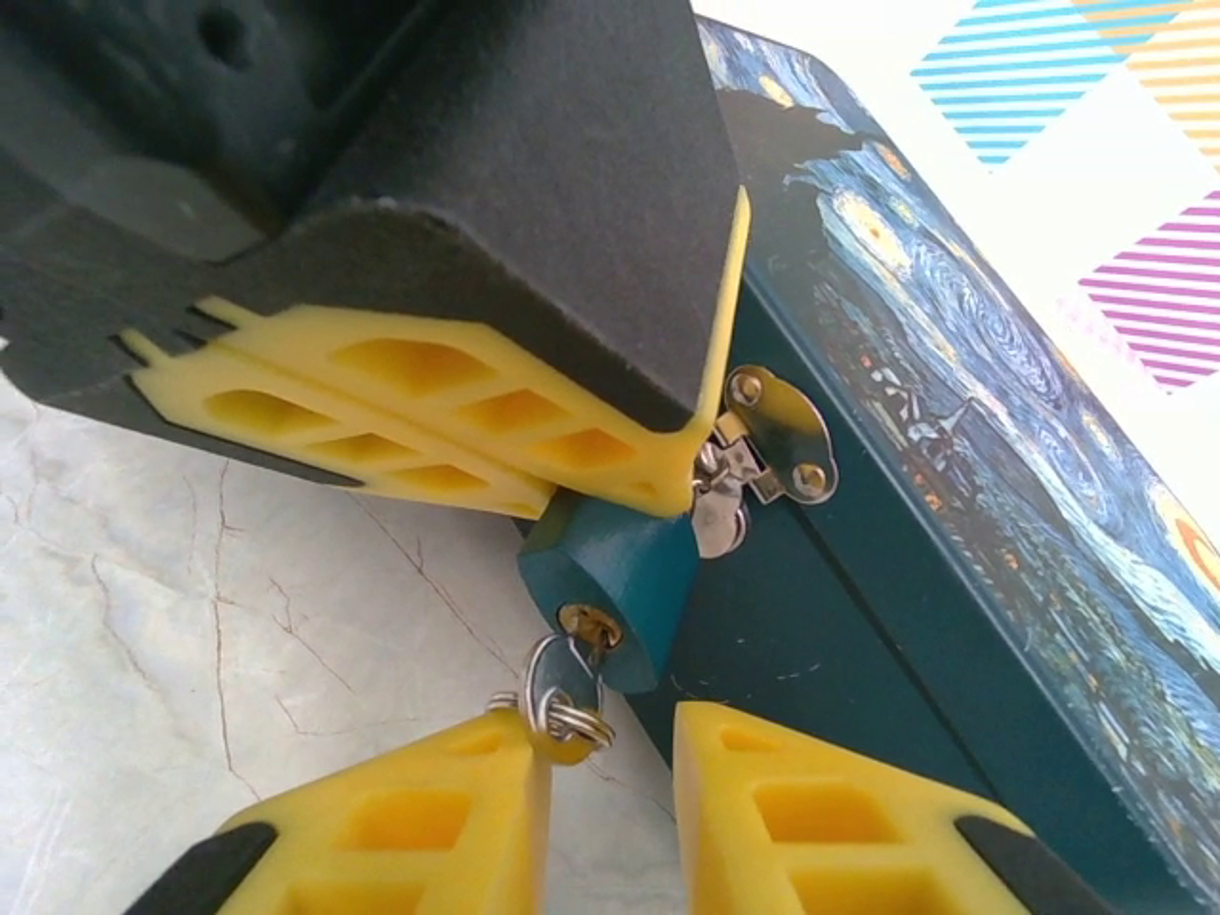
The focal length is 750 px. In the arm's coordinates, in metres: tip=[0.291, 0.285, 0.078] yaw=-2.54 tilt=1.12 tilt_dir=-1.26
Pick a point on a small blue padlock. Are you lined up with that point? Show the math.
Small blue padlock: pixel (607, 569)
Going straight down, the gripper lands at: (438, 813)
Gap right in the picture ≈ -0.009 m, after correcting for the viewing angle (in raw pixels, the point is right of the landing spot)
Gap up in the picture ≈ 0.015 m
Picture right, in the arm's axes = (cos(yaw), sin(yaw)) = (cos(-2.54), sin(-2.54)) = (-0.824, -0.566)
Picture up, in the arm's axes = (-sin(yaw), cos(yaw)) = (0.566, -0.824)
Move = gap right × picture right + gap up × picture up = -0.009 × (-0.824, -0.566) + 0.015 × (0.566, -0.824) = (0.016, -0.007) m
Target = tip + move = (0.291, 0.285) + (0.016, -0.007) = (0.307, 0.278) m
Length of the move = √(0.016² + (-0.007)²) = 0.017 m
Lined up (within 0.02 m)? 0.017 < 0.02, so yes
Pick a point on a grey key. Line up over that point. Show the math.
Grey key: pixel (567, 671)
Going straight down, the gripper lands at: (438, 813)
Gap right in the picture ≈ -0.011 m, after correcting for the viewing angle (in raw pixels, the point is right of the landing spot)
Gap up in the picture ≈ 0.005 m
Picture right, in the arm's axes = (cos(yaw), sin(yaw)) = (cos(-2.54), sin(-2.54)) = (-0.824, -0.566)
Picture up, in the arm's axes = (-sin(yaw), cos(yaw)) = (0.566, -0.824)
Move = gap right × picture right + gap up × picture up = -0.011 × (-0.824, -0.566) + 0.005 × (0.566, -0.824) = (0.012, 0.002) m
Target = tip + move = (0.291, 0.285) + (0.012, 0.002) = (0.303, 0.287) m
Length of the move = √(0.012² + 0.002²) = 0.012 m
Lined up before moving (within 0.02 m)? 0.012 < 0.02, so yes
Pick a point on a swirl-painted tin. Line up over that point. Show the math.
Swirl-painted tin: pixel (954, 498)
Going straight down, the gripper lands at: (438, 813)
Gap right in the picture ≈ 0.041 m
Gap up in the picture ≈ 0.032 m
Picture right, in the arm's axes = (cos(yaw), sin(yaw)) = (cos(-2.54), sin(-2.54)) = (-0.824, -0.566)
Picture up, in the arm's axes = (-sin(yaw), cos(yaw)) = (0.566, -0.824)
Move = gap right × picture right + gap up × picture up = 0.041 × (-0.824, -0.566) + 0.032 × (0.566, -0.824) = (-0.016, -0.050) m
Target = tip + move = (0.291, 0.285) + (-0.016, -0.050) = (0.275, 0.235) m
Length of the move = √((-0.016)² + (-0.050)²) = 0.052 m
Lined up before moving (within 0.02 m)? 0.052 ≥ 0.02, so no
